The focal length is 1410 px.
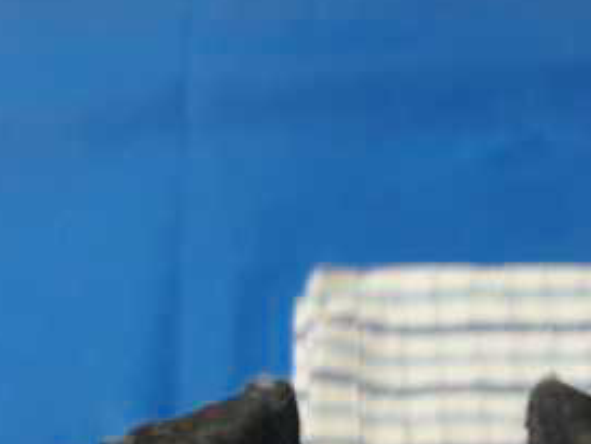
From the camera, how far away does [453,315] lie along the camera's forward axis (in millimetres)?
493

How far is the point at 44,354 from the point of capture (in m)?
0.508

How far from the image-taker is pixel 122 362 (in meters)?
0.500

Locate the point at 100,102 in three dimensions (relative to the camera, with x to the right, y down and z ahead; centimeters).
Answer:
(-8.1, -5.0, 60.9)

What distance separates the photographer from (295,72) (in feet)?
2.000

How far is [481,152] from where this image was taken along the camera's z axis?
22.14 inches

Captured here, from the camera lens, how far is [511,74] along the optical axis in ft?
1.960

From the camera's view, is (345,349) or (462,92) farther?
(462,92)

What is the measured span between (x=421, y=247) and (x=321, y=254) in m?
0.037

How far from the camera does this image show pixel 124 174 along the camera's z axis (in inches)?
22.58

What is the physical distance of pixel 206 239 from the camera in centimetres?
54.0

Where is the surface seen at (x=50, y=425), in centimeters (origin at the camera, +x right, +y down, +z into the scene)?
(-8.3, 6.9, 48.4)

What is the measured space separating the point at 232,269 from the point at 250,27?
5.95 inches

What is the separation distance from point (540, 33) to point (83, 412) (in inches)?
10.51

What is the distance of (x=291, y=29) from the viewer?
0.632 metres

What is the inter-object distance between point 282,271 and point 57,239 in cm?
9.1

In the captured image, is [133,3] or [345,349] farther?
[133,3]

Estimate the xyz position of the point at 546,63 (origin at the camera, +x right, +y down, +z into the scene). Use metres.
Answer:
(0.107, -0.067, 0.601)

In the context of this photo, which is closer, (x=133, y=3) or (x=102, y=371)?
(x=102, y=371)

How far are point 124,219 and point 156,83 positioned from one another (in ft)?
0.276

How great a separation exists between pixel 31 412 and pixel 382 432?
123 mm
